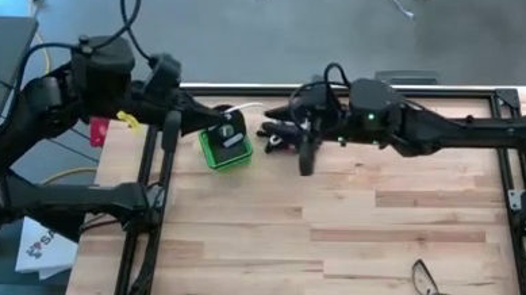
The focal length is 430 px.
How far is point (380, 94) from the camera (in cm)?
64.6
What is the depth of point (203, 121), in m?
0.697
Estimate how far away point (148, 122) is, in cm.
66.1
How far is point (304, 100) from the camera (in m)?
0.741
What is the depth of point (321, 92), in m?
0.671
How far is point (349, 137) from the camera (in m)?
0.718
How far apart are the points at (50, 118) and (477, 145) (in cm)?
62.8
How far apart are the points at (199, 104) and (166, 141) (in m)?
0.114
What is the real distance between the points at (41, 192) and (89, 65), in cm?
34.8
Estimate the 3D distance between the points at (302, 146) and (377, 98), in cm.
14.1
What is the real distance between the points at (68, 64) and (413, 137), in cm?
52.1
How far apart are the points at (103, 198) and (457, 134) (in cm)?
69.5
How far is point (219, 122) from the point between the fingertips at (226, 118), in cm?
1.4
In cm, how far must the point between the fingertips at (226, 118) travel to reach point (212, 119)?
2.5
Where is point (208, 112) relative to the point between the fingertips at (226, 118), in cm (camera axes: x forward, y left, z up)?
-2.6, 2.2, 0.6
